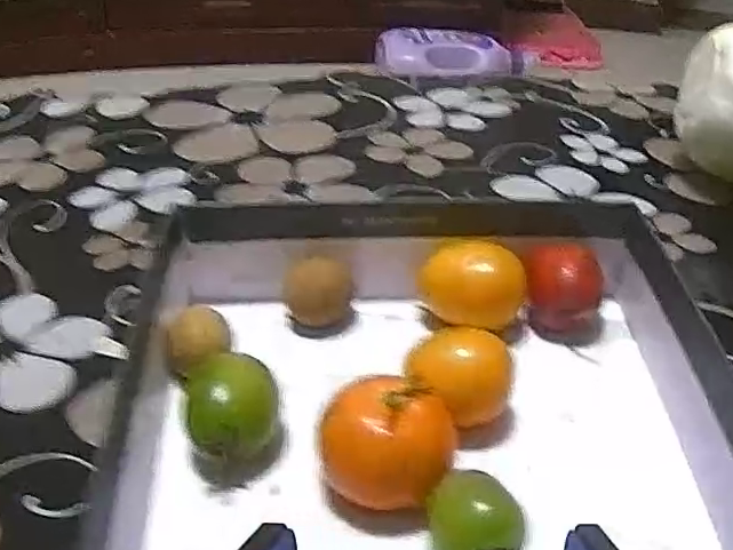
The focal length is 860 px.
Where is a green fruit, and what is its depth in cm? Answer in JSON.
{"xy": [475, 517], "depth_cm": 21.6}
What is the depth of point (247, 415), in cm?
24.4
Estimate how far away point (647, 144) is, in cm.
47.2
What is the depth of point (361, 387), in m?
0.239
